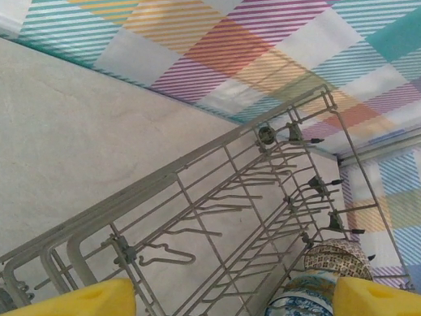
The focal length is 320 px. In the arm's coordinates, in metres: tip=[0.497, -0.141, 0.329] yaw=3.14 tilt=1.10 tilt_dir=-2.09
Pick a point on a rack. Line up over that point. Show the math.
Rack: pixel (212, 161)
Where the gripper would land: (3, 314)
Error right in the picture ≈ 0.237 m
Error up in the picture ≈ 0.233 m
Picture right, in the arm's axes = (cos(yaw), sin(yaw)) = (cos(3.14), sin(3.14)) = (-1.000, 0.002)
Picture up, in the arm's axes = (-sin(yaw), cos(yaw)) = (-0.002, -1.000)
Move = error right · picture right + error up · picture up = 0.237 · (-1.000, 0.002) + 0.233 · (-0.002, -1.000) = (-0.237, -0.233) m
Goal = tip + move = (0.497, -0.141) + (-0.237, -0.233) = (0.260, -0.374) m
Distance to move = √((-0.237)² + (-0.233)²) = 0.332 m
Lined up already (within 0.02 m)? 0.332 ≥ 0.02, so no
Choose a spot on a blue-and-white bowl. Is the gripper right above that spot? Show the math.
Blue-and-white bowl: pixel (301, 314)
Where the gripper would land: (3, 314)
Error right in the picture ≈ 0.357 m
Error up in the picture ≈ 0.000 m
Picture right, in the arm's axes = (cos(yaw), sin(yaw)) = (cos(3.14), sin(3.14)) = (-1.000, 0.002)
Picture up, in the arm's axes = (-sin(yaw), cos(yaw)) = (-0.002, -1.000)
Move = error right · picture right + error up · picture up = 0.357 · (-1.000, 0.002) + 0.000 · (-0.002, -1.000) = (-0.357, 0.001) m
Goal = tip + move = (0.497, -0.141) + (-0.357, 0.001) = (0.140, -0.140) m
Distance to move = √((-0.357)² + 0.001²) = 0.357 m
Lined up (within 0.02 m)? 0.357 ≥ 0.02, so no
